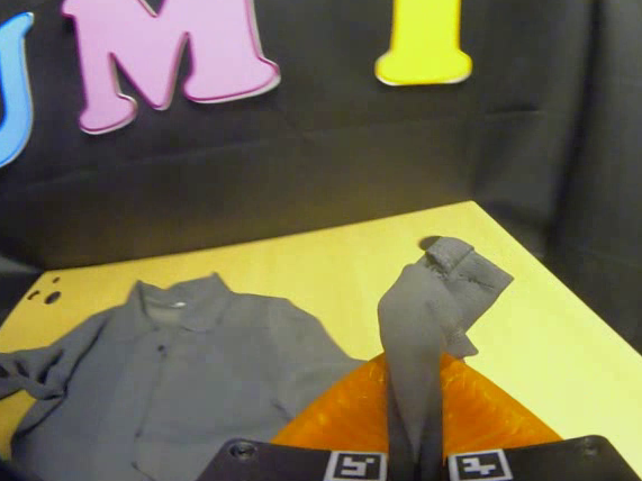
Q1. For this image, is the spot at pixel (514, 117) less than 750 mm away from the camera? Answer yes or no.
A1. yes

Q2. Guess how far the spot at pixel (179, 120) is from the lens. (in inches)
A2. Close to 20.6 in.

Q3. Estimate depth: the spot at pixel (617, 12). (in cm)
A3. 33.2 cm.

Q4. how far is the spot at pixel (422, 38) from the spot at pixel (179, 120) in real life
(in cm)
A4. Around 41.6 cm.

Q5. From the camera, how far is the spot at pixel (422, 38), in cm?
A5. It's about 46.6 cm away.

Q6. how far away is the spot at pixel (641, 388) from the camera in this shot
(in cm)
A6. 23.1 cm, roughly.

